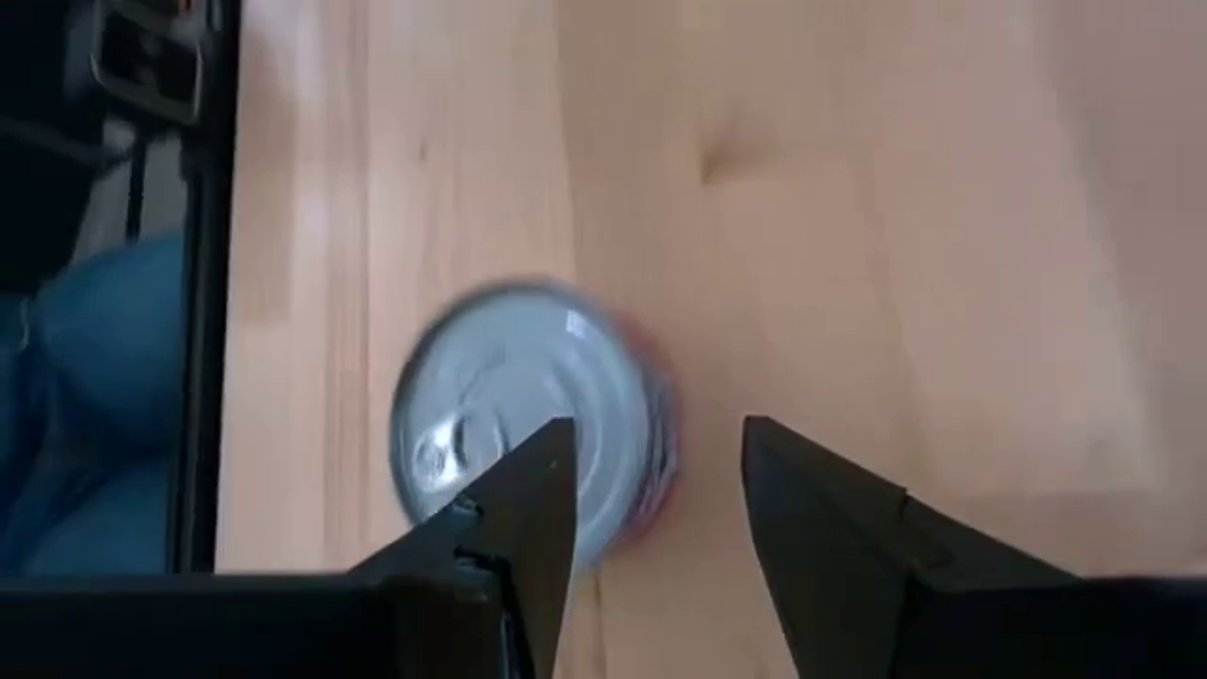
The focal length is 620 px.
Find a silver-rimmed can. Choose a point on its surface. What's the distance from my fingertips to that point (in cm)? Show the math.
Where the fingertips would meet: at (662, 444), depth ~ 10.9 cm
Silver-rimmed can: at (525, 359), depth ~ 17.7 cm
Ahead = object depth - fingertip depth = 17.7 - 10.9 = 6.8 cm
Right of the fingertips ~ -3.3 cm
Down from the fingertips ~ -1.3 cm
Straight-line distance = sqrt(ahead**2 + right**2 + down**2) = sqrt(6.8**2 + (-3.3)**2 + (-1.3)**2) = 7.7 cm
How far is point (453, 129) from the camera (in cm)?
24.3
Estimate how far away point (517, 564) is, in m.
0.063
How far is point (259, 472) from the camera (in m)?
0.260
